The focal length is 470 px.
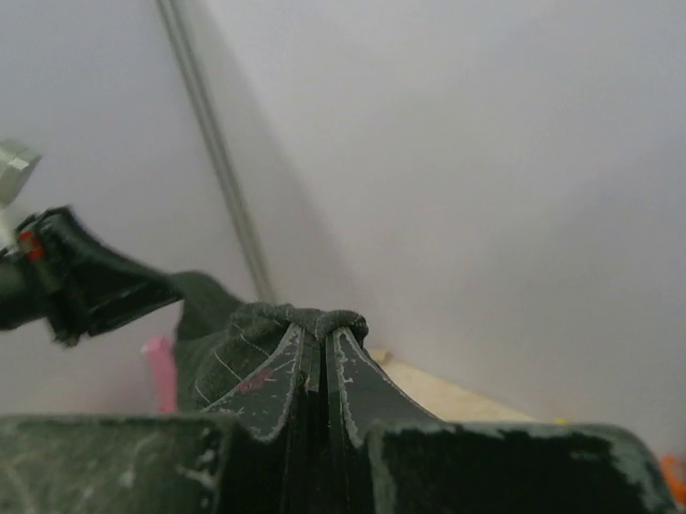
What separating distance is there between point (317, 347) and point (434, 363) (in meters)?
0.812

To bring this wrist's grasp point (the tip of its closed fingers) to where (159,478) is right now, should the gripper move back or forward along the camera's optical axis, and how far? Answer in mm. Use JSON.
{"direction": "back", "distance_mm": 118}

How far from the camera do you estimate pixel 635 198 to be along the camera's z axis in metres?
0.517

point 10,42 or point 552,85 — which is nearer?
point 552,85

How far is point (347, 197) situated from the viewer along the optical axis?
0.810m

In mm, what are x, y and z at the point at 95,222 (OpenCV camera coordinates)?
(-421, -59, 779)

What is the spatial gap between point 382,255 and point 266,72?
0.371 meters

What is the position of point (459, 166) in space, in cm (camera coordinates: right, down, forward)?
(15.9, -12.4, 64.0)

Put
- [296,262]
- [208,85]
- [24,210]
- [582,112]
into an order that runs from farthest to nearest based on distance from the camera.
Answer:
[296,262] > [208,85] > [582,112] > [24,210]

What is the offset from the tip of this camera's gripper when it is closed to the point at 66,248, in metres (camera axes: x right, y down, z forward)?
(-0.199, -0.028, 0.191)

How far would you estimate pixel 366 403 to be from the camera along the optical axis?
0.079 meters

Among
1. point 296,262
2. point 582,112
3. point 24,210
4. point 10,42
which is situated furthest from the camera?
point 296,262

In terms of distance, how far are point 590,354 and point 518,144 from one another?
0.320 meters

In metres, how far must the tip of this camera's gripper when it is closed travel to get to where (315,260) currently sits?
0.820

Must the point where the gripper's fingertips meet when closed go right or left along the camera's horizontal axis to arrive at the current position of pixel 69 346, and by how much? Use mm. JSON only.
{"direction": "left", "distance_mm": 205}

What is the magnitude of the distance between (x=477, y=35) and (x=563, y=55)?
0.328 feet

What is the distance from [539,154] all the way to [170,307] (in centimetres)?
72.2

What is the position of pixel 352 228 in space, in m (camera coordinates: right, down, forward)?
(0.016, -0.051, 0.843)

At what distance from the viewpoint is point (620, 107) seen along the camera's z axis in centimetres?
48.4

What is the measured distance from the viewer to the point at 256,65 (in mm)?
788

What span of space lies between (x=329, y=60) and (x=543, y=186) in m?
0.356

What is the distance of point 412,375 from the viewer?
0.877 metres

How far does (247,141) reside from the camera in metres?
0.908

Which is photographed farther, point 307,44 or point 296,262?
point 296,262

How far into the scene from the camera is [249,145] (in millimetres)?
910

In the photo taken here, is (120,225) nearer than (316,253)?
Yes

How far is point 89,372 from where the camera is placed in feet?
2.696
